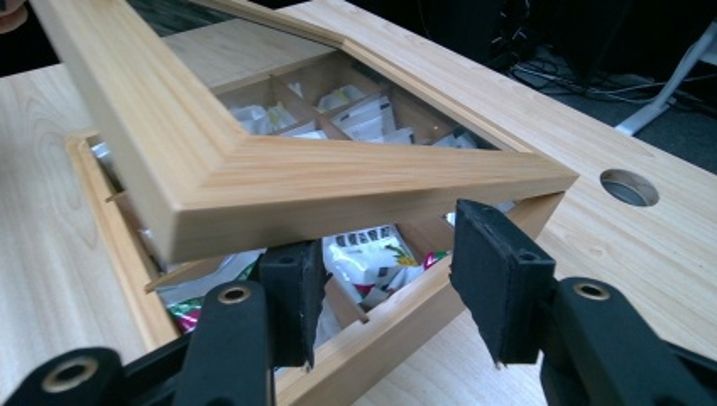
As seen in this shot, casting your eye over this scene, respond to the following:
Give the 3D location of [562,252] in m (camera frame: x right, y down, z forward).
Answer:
(0.157, 0.039, 0.281)

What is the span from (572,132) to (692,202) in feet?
0.40

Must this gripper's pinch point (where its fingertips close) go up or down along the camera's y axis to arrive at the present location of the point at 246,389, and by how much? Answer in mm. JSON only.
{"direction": "down", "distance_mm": 18}

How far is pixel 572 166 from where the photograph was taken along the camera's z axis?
353 mm

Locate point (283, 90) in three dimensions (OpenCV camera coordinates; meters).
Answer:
(-0.060, -0.090, 0.296)

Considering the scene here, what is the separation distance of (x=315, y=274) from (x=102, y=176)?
0.19 m

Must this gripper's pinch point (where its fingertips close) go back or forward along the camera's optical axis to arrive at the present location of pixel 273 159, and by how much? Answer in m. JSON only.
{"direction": "back", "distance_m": 0.024}

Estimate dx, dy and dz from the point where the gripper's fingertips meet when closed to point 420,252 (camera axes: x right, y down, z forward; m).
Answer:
(0.030, 0.025, 0.117)

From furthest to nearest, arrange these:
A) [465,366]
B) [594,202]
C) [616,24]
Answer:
1. [616,24]
2. [594,202]
3. [465,366]

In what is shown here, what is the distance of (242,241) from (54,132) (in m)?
0.40

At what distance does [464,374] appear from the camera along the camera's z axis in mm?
218

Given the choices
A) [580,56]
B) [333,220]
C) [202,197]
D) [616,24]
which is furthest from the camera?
[580,56]

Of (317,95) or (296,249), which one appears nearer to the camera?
(296,249)

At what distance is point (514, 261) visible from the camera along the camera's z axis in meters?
0.07

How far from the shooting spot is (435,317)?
203mm

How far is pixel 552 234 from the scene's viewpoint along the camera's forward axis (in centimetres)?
29.4

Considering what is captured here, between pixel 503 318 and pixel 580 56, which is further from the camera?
pixel 580 56

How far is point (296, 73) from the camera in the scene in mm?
311

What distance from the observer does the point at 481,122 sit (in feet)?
0.83

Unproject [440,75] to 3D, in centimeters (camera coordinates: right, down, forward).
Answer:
(10.5, -16.1, 46.4)

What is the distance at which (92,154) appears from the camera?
22.5 centimetres

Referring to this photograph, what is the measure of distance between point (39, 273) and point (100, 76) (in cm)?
23.5

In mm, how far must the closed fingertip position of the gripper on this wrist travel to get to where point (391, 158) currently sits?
27

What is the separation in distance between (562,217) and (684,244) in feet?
0.31

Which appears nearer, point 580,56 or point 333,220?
point 333,220

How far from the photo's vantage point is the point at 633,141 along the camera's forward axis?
38.5 cm

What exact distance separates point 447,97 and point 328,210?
0.22 metres
